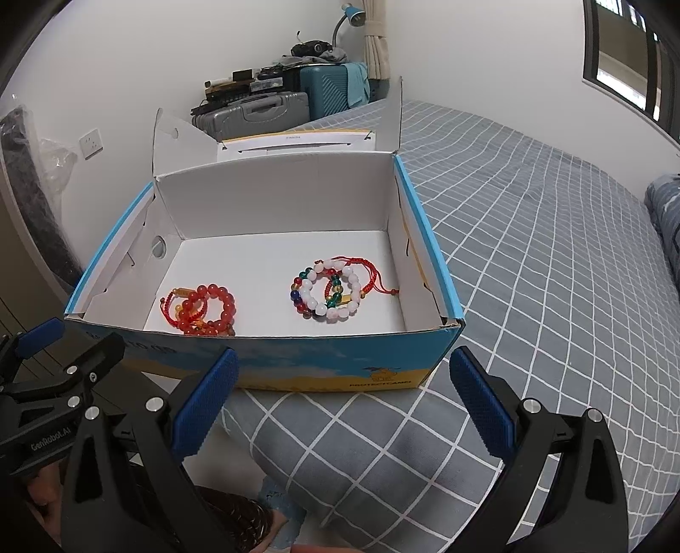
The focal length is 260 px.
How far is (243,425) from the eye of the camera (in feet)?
0.666

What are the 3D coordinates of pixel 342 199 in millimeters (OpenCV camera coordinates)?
(-7, -101, 330)

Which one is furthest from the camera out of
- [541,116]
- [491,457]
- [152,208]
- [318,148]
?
[541,116]

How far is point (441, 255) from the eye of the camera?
173 millimetres

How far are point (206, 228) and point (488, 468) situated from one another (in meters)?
0.453

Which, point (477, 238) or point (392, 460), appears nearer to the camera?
point (392, 460)

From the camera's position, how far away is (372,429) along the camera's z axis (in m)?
0.191

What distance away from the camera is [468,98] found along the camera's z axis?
0.921 metres

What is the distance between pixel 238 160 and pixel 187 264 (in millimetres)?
167

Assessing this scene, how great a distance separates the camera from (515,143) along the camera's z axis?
0.785 m

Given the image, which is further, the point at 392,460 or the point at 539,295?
the point at 539,295

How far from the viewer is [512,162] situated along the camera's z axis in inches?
27.55

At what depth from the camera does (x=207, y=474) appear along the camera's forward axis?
525mm

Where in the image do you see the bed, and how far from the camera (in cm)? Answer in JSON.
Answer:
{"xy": [553, 264], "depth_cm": 34.6}

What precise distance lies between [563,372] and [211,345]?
0.346 m

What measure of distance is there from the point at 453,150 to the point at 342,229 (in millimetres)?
602

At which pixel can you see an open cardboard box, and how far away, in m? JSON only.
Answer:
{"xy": [332, 366], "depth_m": 0.168}

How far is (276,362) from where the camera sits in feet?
0.530

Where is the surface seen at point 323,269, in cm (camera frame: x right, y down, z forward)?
(-2.9, -1.0, 30.6)
